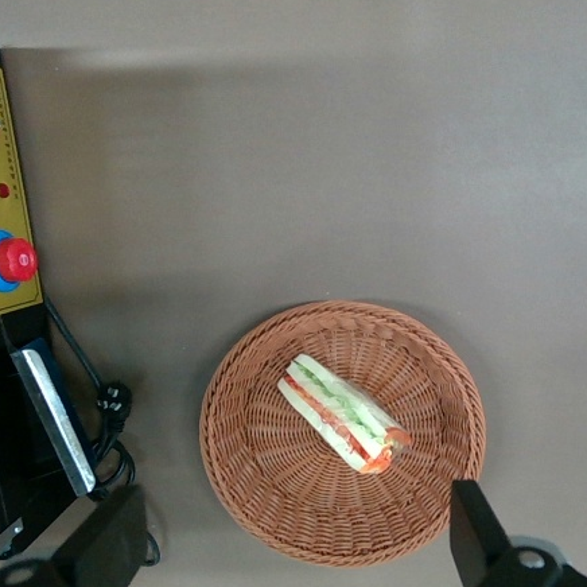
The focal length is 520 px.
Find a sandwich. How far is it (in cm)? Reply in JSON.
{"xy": [339, 415], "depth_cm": 48.4}
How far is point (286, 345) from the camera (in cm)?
55.3
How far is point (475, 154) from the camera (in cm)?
52.9
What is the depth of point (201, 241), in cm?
54.9
